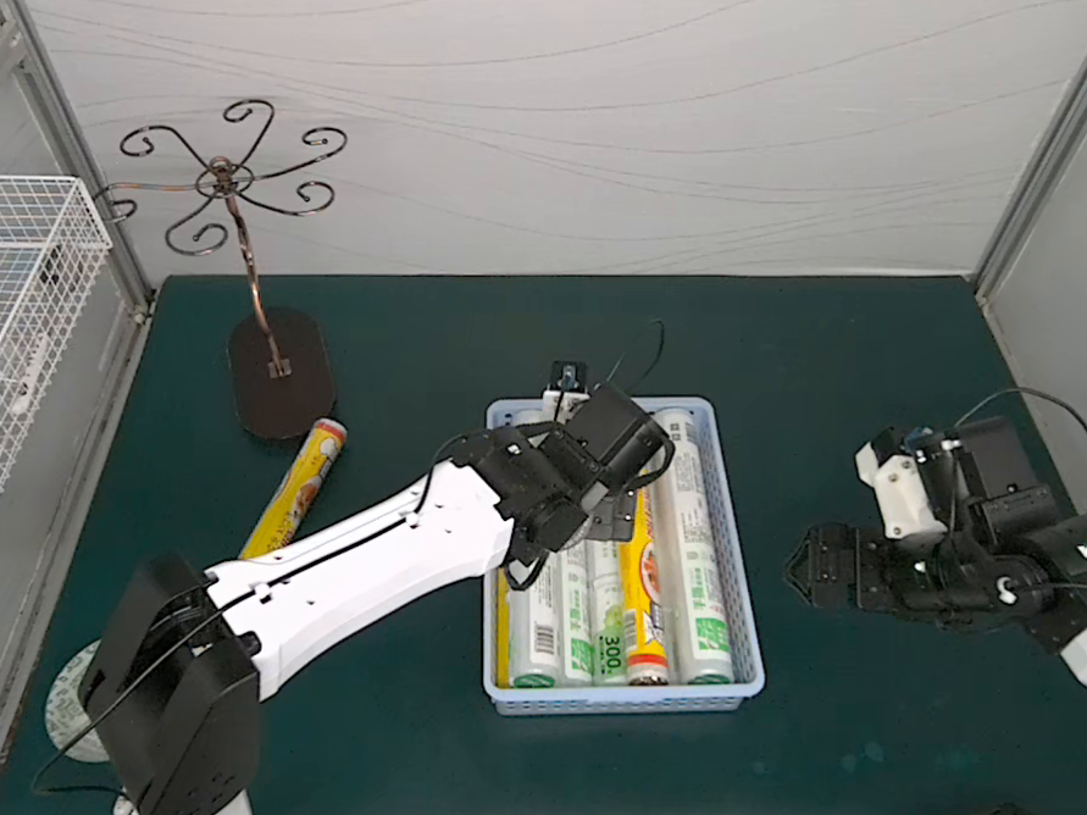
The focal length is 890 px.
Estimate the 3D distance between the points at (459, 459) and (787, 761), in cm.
49.3
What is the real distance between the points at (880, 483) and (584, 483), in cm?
25.4
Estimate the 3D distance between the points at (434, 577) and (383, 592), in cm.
4.3
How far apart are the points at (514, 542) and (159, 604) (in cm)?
21.0
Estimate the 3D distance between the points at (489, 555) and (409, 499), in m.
0.061
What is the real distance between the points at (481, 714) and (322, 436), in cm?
36.2
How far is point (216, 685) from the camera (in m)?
0.428
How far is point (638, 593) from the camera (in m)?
0.860
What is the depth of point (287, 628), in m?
0.460
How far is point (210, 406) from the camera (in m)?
1.088
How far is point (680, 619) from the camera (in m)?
0.852
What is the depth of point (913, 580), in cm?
64.1
